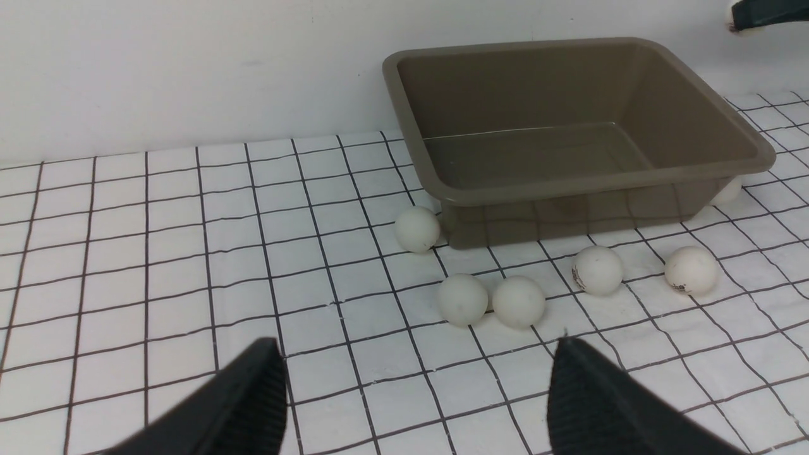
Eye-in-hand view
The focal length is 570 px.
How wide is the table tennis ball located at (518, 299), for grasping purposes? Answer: 40 millimeters
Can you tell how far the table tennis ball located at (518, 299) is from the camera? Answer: 435 millimeters
